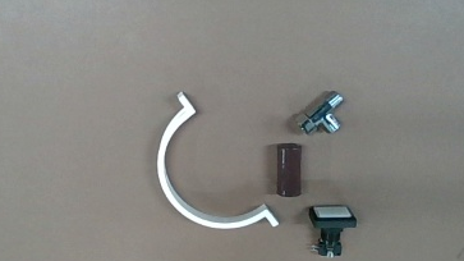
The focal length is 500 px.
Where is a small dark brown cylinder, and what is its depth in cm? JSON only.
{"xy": [289, 154], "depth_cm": 59.4}
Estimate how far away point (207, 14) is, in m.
0.586
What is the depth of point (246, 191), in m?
0.627
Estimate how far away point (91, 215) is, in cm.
64.2
